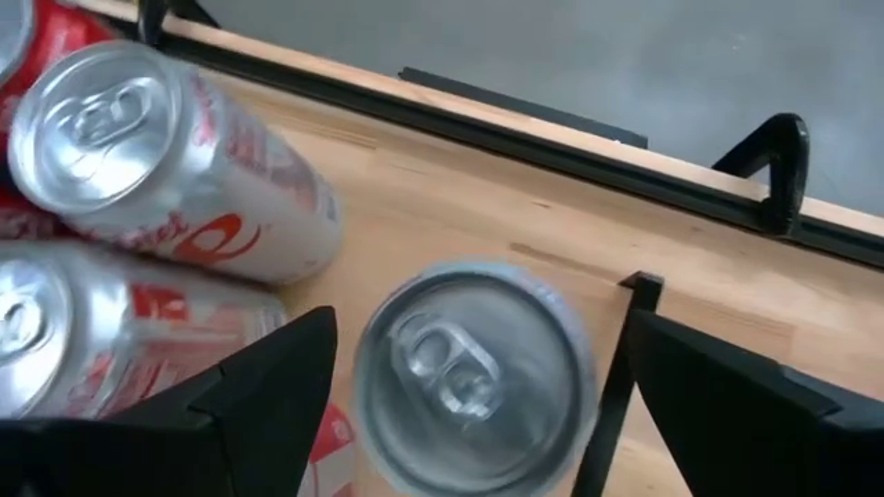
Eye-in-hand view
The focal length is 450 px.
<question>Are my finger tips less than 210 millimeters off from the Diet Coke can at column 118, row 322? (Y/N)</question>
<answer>Y</answer>
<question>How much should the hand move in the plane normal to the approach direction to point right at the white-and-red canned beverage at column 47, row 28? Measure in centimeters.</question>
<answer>14.1 centimeters to the left / 7.2 centimeters up</answer>
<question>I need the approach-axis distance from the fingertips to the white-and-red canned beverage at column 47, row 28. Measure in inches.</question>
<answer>approximately 2.5 inches</answer>
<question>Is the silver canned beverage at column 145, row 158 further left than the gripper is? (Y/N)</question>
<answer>Y</answer>
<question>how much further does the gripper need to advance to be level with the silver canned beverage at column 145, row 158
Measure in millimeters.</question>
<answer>approximately 31 millimeters</answer>
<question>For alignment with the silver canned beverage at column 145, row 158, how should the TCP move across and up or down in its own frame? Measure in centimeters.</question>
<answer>9.7 centimeters to the left / 3.6 centimeters up</answer>
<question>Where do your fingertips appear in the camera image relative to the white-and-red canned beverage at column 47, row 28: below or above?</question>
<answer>below</answer>
